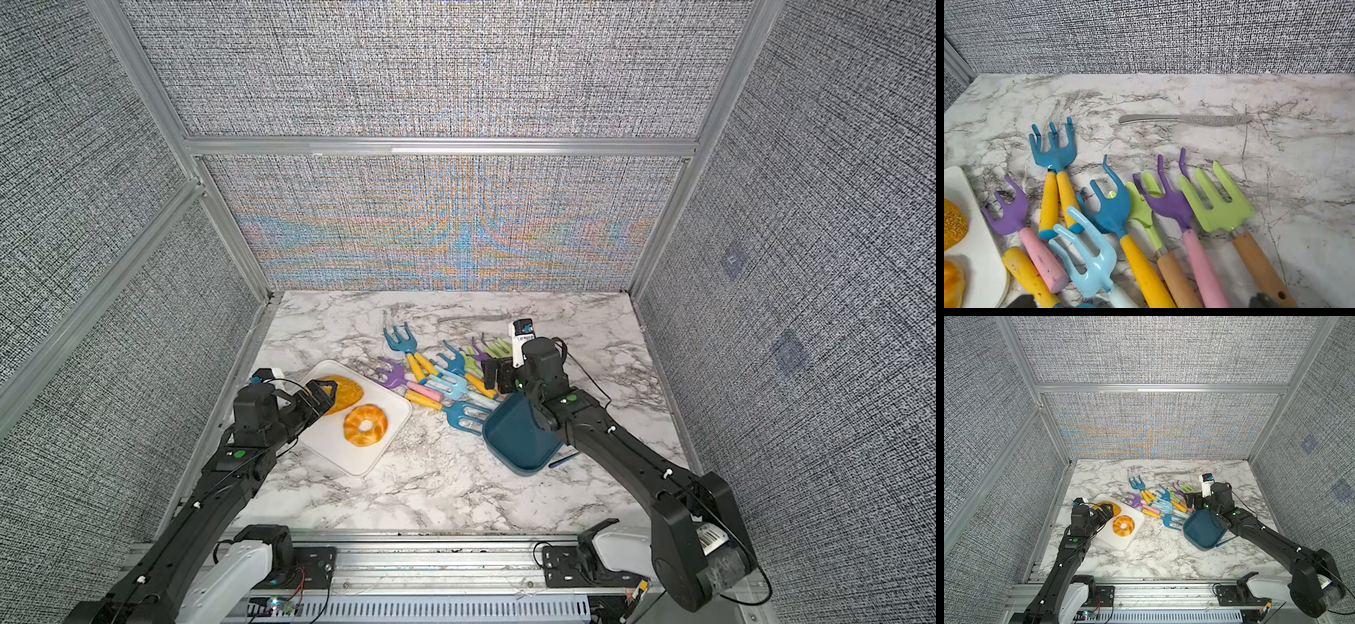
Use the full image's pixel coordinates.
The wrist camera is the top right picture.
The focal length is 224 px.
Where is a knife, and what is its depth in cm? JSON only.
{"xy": [1183, 119], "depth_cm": 38.9}
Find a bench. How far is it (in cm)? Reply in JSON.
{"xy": [1349, 196], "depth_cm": 26.7}
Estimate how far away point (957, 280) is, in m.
0.307
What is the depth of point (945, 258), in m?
0.358
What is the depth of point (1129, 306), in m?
0.249
